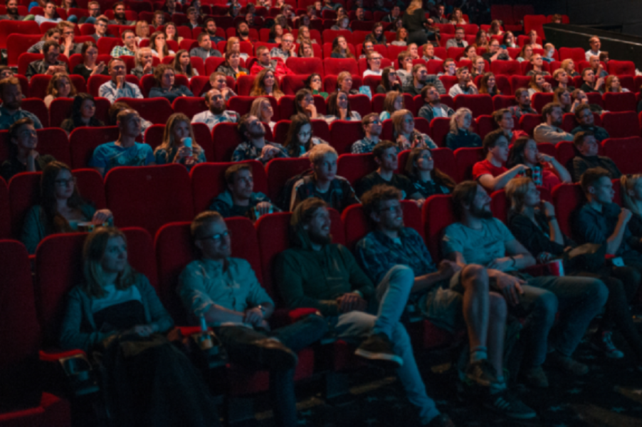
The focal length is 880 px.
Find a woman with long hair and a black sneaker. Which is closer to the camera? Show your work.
Woman with long hair: pixel (131, 340), depth ≈ 431.7 cm
Black sneaker: pixel (508, 406), depth ≈ 477.6 cm
Compare the depths: 431.7 < 477.6
Answer: woman with long hair
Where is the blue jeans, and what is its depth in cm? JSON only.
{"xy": [394, 329], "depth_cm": 479.0}
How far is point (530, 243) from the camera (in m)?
5.871
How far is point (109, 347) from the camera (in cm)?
429.4
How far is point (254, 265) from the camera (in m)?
5.131
